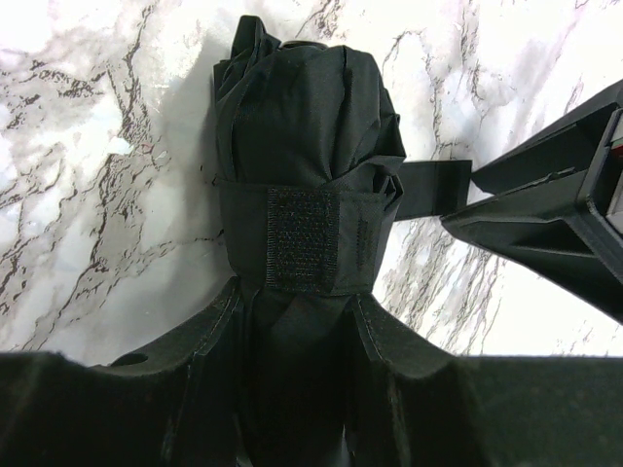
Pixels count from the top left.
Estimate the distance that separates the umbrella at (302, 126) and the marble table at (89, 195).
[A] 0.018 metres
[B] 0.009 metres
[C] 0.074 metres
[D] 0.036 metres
[C]

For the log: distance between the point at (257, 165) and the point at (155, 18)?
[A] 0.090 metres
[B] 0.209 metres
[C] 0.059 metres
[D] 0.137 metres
[C]

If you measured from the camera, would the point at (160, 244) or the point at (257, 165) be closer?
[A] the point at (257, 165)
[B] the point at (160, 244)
[A]

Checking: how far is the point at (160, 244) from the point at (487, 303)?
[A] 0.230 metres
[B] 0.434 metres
[A]

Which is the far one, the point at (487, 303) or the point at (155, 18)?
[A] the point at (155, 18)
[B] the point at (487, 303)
[B]

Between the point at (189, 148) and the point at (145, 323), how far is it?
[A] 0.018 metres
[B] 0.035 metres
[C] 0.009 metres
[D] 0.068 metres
[D]

